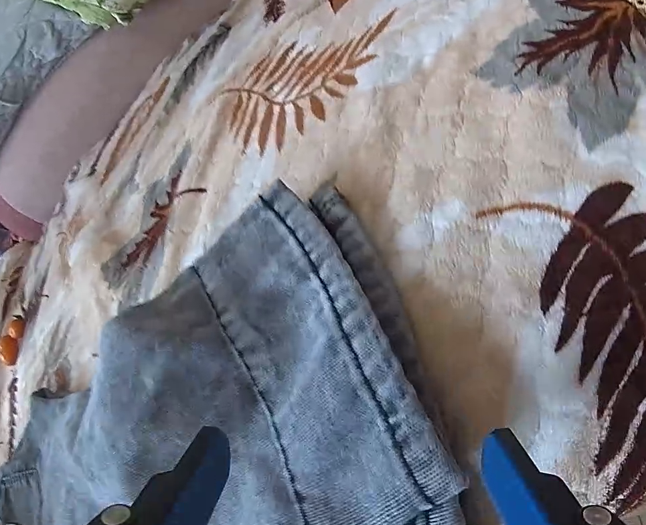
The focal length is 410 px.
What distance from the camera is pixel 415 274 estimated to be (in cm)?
16.9

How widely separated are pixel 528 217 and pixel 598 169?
0.038 metres

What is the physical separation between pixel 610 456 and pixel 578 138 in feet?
0.420

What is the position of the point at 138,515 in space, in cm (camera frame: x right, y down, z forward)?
(-3.9, 4.9, 6.6)

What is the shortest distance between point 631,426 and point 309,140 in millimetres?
231

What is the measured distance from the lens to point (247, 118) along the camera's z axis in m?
0.318

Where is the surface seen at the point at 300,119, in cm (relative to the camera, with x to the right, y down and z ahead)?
(-1.6, -9.9, 27.3)

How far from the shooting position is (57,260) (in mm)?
523

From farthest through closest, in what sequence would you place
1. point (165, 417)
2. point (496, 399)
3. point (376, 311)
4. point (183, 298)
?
point (183, 298) → point (165, 417) → point (376, 311) → point (496, 399)

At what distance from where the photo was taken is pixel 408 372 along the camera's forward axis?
0.147 meters

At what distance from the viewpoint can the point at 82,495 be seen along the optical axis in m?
0.250

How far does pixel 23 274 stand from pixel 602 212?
923mm

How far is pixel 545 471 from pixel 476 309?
6.7 centimetres

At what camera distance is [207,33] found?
0.510 m

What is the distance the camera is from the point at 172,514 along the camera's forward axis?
0.069m

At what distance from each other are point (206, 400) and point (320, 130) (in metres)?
0.173

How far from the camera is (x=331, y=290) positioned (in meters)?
0.166

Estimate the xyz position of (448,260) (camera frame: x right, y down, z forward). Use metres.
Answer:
(0.051, -0.002, 0.163)

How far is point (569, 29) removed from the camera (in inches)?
6.61

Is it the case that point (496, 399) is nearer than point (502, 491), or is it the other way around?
point (502, 491)

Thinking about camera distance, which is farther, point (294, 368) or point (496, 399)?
point (294, 368)

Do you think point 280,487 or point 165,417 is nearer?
point 280,487

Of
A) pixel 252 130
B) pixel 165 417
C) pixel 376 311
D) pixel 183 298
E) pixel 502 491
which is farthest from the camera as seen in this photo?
pixel 252 130
